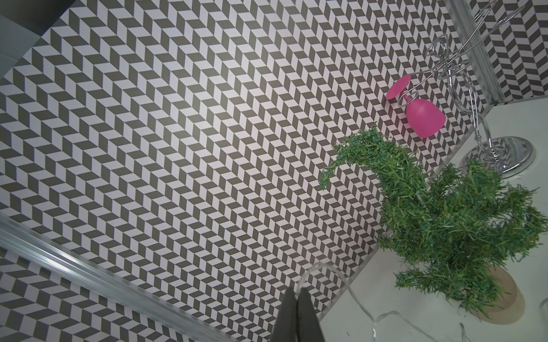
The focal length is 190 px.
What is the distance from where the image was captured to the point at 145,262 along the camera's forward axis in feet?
1.553

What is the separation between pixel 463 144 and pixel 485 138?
0.069 m

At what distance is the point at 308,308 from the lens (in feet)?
0.231

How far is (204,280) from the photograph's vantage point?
0.528 metres

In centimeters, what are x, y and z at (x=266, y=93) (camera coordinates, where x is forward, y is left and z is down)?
(48.4, 4.8, -20.4)

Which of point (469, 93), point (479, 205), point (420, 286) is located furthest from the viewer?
point (469, 93)

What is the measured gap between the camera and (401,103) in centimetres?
59.6

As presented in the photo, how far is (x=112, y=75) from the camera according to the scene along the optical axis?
15.23 inches

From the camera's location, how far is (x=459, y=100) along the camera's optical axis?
0.654 metres

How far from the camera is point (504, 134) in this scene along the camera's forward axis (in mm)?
570

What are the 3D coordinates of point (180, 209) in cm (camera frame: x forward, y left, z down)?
(47.9, 26.3, 7.0)

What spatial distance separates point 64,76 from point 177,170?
0.249 m

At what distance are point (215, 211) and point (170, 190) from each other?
0.115 meters

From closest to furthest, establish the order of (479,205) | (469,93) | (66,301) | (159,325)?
(479,205) → (66,301) → (159,325) → (469,93)

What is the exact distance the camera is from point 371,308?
0.530 meters

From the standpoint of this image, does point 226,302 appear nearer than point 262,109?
No

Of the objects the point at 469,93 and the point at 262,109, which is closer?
the point at 262,109

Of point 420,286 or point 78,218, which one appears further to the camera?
point 78,218

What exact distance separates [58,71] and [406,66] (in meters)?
0.834

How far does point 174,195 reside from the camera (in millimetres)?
467

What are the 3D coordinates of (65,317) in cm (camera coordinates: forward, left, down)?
(40.0, 46.3, 26.9)

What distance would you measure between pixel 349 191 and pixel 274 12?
0.490 m

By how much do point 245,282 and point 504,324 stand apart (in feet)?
1.831
